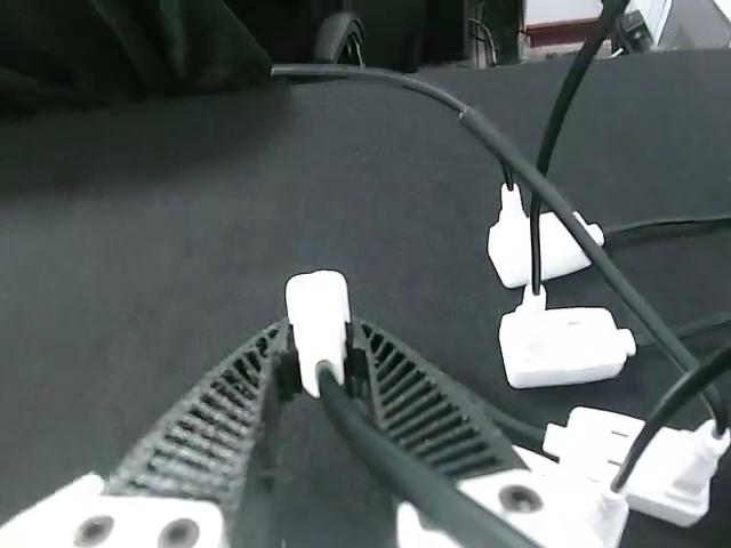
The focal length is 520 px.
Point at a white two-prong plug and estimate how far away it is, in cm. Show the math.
Pixel: (316, 301)
Edge pixels: (294, 336), (346, 330)
Size in pixels = √((346 - 294)² + (336 - 330)²) = 52 px
Actual size ≈ 1.3 cm
Distance = focal length · actual size / size in pixels = 520 · 1.3 / 52 = 13.0 cm
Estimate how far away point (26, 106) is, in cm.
46.1
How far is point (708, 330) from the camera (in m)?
0.237
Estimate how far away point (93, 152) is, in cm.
42.2
